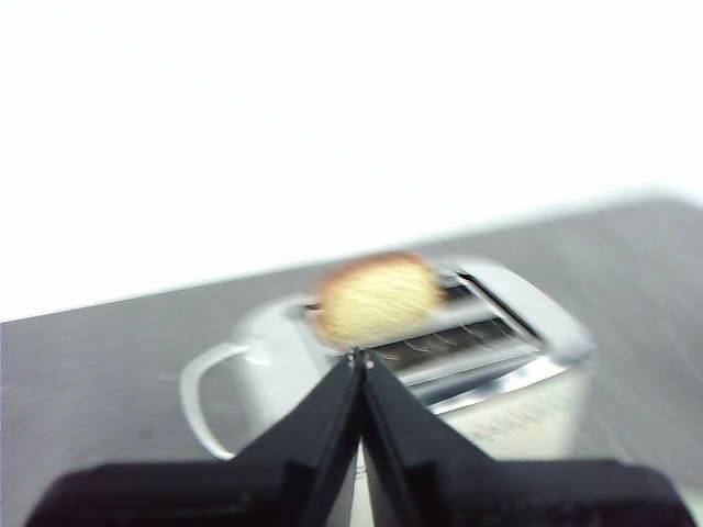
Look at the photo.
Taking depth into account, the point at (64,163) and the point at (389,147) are 44.9 cm apart.
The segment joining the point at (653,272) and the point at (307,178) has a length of 56.0 cm.
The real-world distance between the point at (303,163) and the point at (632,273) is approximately 53.8 cm.
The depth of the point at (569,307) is 71.1 cm.
